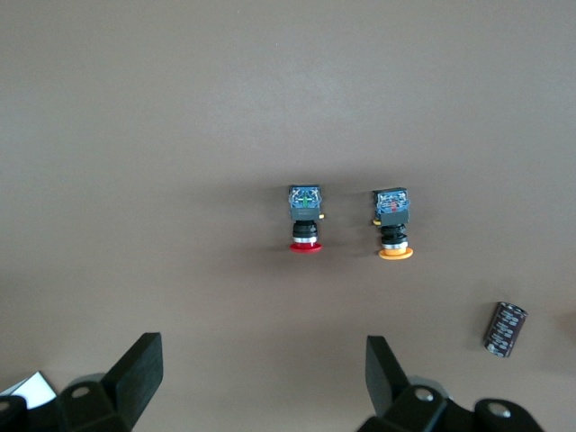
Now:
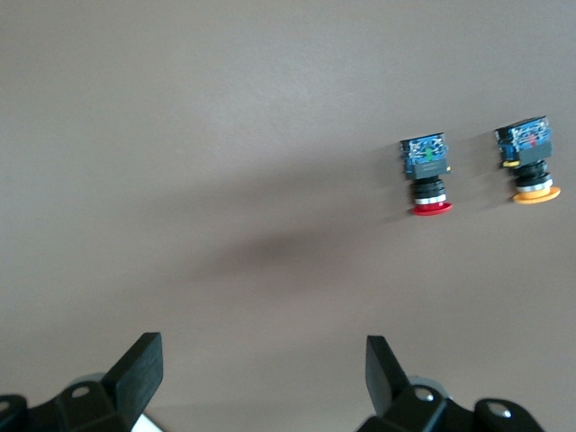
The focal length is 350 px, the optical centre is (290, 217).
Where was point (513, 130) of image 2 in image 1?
[379, 195]
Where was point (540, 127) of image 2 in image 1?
[401, 197]
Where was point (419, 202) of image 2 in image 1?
[295, 239]
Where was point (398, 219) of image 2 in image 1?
[278, 250]
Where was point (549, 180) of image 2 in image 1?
[405, 242]
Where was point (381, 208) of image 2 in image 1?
[267, 237]
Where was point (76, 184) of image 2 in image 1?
[14, 167]
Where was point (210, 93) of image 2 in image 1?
[137, 114]
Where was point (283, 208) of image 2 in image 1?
[185, 221]
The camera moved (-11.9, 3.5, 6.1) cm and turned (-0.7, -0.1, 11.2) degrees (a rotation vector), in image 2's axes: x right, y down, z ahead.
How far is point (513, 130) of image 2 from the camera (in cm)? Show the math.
Match in image 1: (379, 195)
Lens distortion: small
With the camera's turn undone = (379, 195) rotated by (0.7, 0.1, -11.2) degrees = (373, 174)
Parallax in x = 373 − 513 = -140 px
Pixels from centre = 373 − 290 = 83 px
Depth = (focal length × move right − pixels from centre × move ahead) / parallax = (350 × (-11.9) − 83 × 6.1) / (-140) = (-4165 − 506.3) / (-140) = -4671.3 / (-140) = 33.4 cm
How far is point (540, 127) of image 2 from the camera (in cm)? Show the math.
Match in image 1: (401, 197)
Lens distortion: small
With the camera's turn undone = (401, 197) rotated by (0.7, 0.1, -11.2) degrees = (395, 171)
Parallax in x = 395 − 540 = -145 px
Pixels from centre = 395 − 290 = 105 px
Depth = (focal length × move right − pixels from centre × move ahead) / parallax = (350 × (-11.9) − 105 × 6.1) / (-145) = (-4165 − 640.5) / (-145) = -4805.5 / (-145) = 33.1 cm
